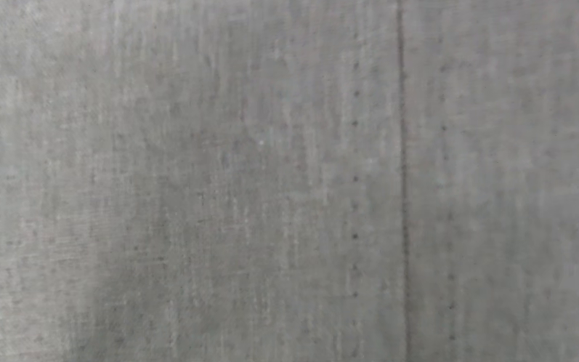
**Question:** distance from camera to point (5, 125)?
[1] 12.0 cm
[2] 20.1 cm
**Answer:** 1

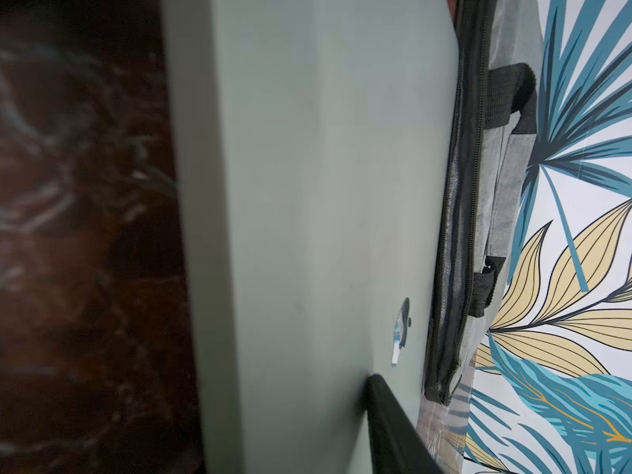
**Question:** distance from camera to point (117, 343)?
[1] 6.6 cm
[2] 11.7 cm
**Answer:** 1

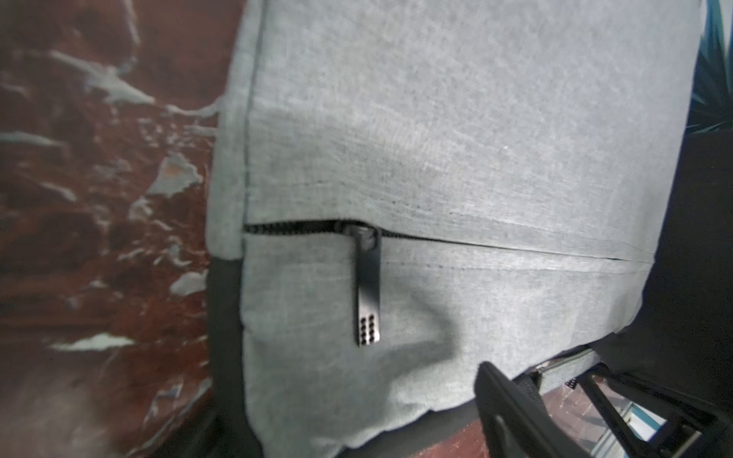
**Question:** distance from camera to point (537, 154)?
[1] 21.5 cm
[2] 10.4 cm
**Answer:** 2

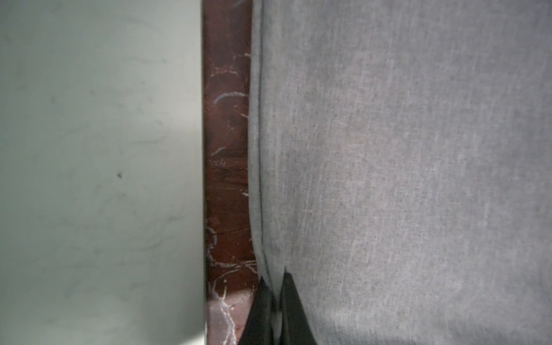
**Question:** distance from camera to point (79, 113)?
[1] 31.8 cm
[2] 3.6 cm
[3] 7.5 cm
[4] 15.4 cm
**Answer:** 3

